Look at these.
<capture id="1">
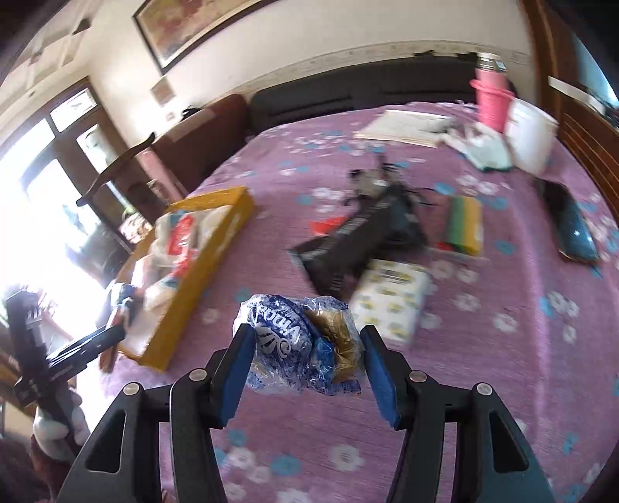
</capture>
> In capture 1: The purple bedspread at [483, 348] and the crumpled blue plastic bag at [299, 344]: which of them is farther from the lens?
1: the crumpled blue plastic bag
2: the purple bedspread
2
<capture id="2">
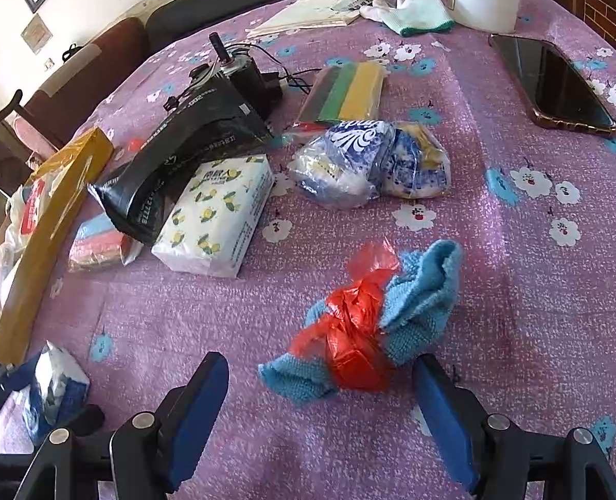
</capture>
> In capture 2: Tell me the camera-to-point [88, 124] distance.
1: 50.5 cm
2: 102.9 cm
1
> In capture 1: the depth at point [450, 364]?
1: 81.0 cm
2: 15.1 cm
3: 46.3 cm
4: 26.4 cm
2
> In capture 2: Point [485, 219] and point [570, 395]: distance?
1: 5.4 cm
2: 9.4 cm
2
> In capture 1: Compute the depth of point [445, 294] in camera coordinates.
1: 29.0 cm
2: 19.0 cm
2
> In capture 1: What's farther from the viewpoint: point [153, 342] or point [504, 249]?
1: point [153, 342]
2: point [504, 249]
1
